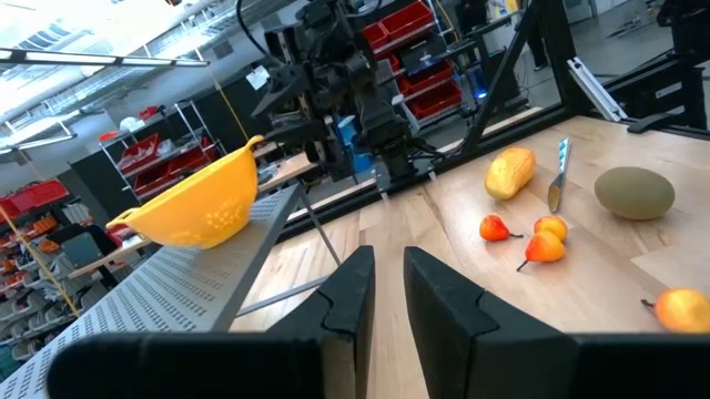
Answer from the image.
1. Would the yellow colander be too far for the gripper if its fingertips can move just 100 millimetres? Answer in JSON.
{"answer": true}
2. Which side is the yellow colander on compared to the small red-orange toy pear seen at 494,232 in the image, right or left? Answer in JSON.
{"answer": "left"}
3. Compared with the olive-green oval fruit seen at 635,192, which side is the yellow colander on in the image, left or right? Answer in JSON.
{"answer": "left"}
